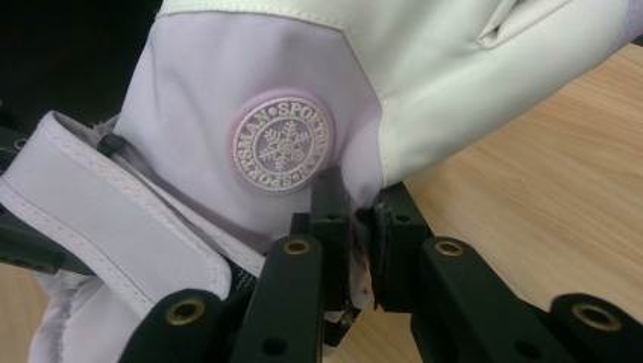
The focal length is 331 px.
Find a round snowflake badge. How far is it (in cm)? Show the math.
Pixel: (281, 142)
Edges: (245, 178), (317, 106)
Span in pixels = √((317 − 245)² + (178 − 106)²) = 102 px
Actual span ≈ 2.8 cm
Distance from the camera = focal length × actual span / span in pixels = 331 × 2.8 / 102 = 9.1 cm
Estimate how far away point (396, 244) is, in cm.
7.9
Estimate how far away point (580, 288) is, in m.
0.218
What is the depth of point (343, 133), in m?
0.093
